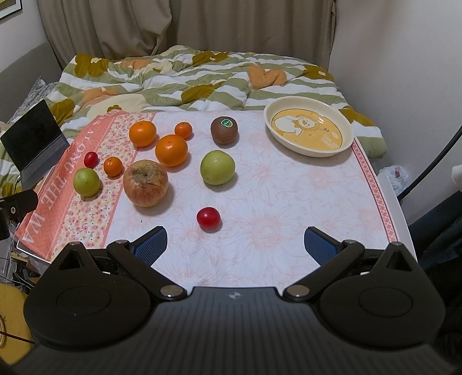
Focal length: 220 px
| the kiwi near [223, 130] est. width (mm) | 52 |
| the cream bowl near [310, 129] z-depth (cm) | 44.5 |
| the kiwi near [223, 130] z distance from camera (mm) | 392 |
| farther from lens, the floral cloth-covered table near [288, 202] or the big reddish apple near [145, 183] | floral cloth-covered table |
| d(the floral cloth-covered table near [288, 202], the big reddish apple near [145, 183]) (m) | 0.219 |
